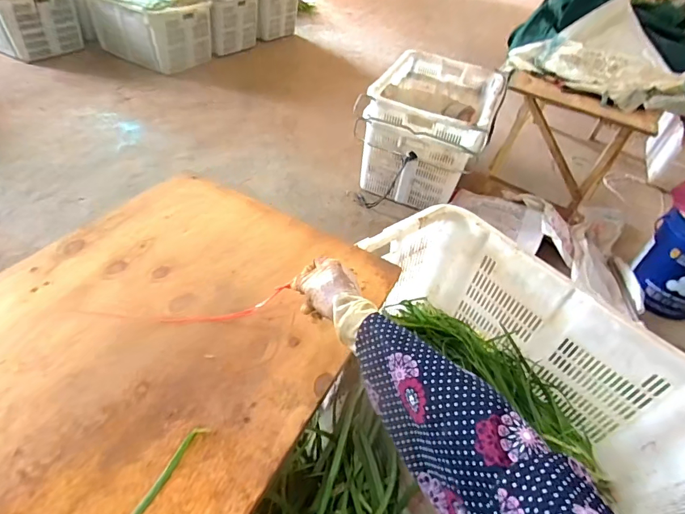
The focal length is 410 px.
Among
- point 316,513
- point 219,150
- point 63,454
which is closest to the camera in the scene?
point 63,454

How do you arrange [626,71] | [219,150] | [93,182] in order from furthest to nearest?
1. [219,150]
2. [93,182]
3. [626,71]

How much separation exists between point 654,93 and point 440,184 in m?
0.73

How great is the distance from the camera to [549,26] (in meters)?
1.85

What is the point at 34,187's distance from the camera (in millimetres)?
1648

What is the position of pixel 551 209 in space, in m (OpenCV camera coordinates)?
(0.815, -0.187, 1.603)

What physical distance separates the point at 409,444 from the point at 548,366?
62.3 cm

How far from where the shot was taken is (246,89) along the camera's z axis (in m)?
2.53

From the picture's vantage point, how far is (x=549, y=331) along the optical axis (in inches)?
33.37

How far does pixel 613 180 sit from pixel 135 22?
9.384 ft

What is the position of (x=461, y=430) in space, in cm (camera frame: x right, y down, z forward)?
(9.6, 14.0, 33.2)

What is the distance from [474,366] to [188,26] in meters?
2.53

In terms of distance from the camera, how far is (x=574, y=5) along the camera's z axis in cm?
169.7

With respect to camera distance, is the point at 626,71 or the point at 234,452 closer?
the point at 234,452

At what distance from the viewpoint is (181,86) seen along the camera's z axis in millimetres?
2425

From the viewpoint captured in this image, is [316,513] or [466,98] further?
[466,98]

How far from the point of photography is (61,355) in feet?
1.60

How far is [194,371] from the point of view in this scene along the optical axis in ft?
1.61

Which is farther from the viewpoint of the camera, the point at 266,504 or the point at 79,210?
the point at 79,210

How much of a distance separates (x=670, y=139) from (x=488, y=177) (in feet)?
3.26

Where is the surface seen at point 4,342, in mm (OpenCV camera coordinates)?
(-400, 102, 489)

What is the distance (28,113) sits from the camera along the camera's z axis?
2.06 meters

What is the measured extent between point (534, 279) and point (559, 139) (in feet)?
6.10
